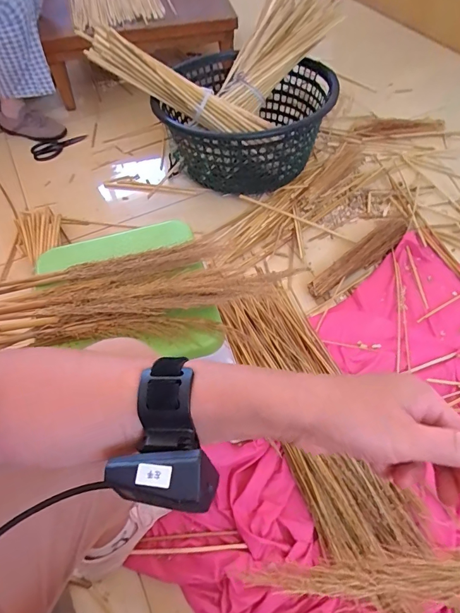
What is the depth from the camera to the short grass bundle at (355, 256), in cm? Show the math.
Edges: (313, 297), (405, 220)
Physical size across the line of sight ≈ 29.2 cm
Apparent size = √((405 − 313)² + (297 − 220)²) = 120 px
Focal length ≈ 380 px
Distance = focal length × physical size / apparent size = 380 × 29.2 / 120 = 92.5 cm
